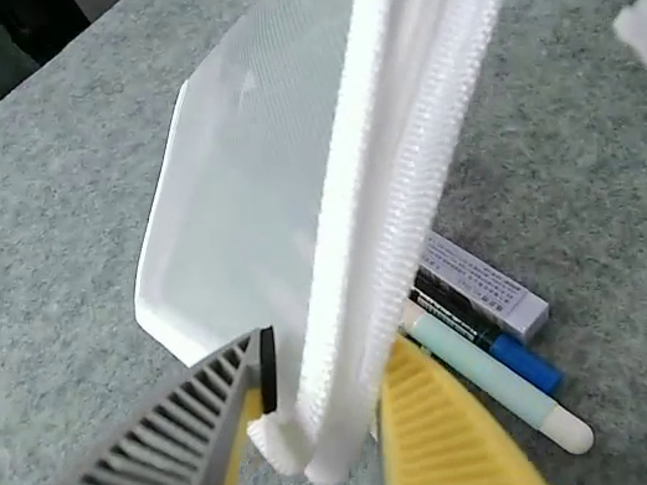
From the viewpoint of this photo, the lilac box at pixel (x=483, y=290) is 22 centimetres away.
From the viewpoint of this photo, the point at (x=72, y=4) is 148 centimetres away.
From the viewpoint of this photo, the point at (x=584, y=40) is 30 centimetres away.
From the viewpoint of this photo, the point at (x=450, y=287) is 23 centimetres away.
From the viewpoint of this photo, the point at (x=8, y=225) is 35 centimetres away.
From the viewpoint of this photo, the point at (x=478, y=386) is 21 centimetres away.
